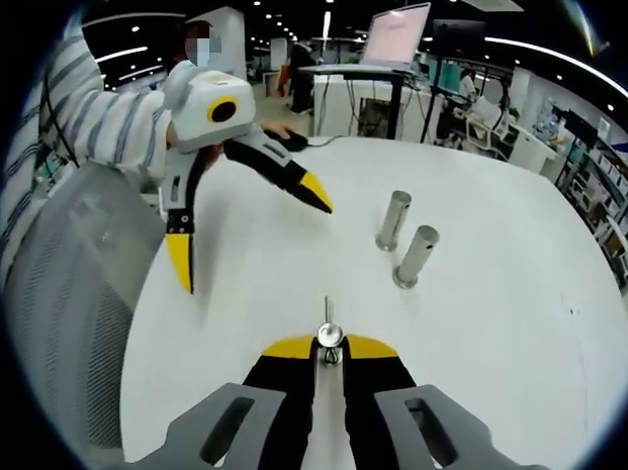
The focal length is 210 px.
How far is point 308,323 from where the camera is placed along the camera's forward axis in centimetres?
16.4

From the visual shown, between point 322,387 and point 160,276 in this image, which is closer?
point 322,387

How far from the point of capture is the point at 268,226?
0.244 metres

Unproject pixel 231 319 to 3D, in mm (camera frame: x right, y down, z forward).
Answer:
(-72, 72, 165)

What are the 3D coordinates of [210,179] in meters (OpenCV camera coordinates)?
(-0.177, -0.096, 0.330)

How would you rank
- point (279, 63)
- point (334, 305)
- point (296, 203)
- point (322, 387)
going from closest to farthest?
1. point (322, 387)
2. point (334, 305)
3. point (296, 203)
4. point (279, 63)

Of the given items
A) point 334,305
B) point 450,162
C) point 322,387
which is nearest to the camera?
point 322,387

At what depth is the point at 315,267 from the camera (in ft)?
0.670

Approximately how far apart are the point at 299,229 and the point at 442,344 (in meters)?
0.187

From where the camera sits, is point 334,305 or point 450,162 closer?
point 334,305

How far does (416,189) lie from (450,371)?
0.259 metres

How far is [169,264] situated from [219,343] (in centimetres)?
11.9

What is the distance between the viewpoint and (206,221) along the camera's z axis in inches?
9.98

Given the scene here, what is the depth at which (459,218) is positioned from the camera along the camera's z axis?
9.98 inches

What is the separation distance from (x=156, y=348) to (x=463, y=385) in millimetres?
273

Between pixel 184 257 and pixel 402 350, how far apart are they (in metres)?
0.185

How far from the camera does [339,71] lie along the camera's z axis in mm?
373

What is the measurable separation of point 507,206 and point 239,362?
0.477m

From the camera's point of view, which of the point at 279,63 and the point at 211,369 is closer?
the point at 211,369

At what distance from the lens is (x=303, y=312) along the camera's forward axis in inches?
6.74

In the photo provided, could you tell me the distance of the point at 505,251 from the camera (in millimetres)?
209

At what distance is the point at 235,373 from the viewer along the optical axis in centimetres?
13.2

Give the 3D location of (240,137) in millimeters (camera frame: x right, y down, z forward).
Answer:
(-75, -98, 191)
